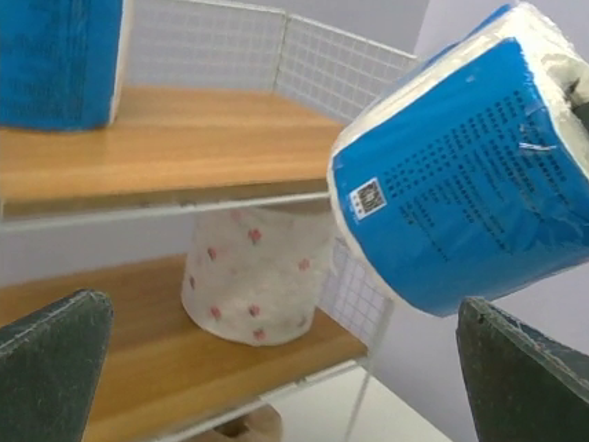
Moving straight along its axis, the tool tip reaches the level of the pink-dotted white roll at <262, 245> after 19cm.
